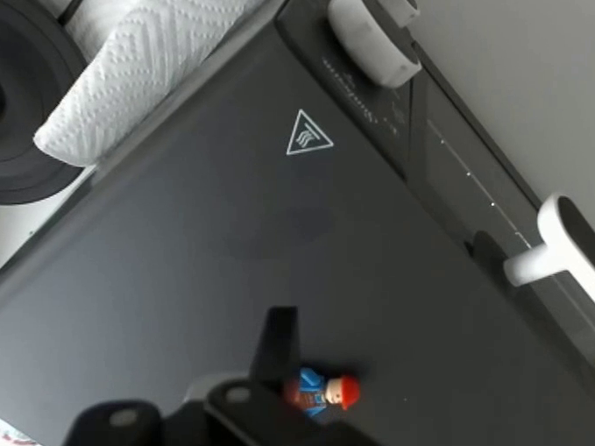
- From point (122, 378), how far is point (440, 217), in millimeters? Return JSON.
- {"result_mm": 147}
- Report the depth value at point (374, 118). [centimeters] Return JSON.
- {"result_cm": 23.2}
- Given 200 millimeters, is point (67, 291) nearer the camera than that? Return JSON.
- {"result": false}
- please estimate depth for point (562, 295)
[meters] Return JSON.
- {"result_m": 0.422}
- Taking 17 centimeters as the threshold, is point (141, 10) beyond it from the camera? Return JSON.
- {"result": true}
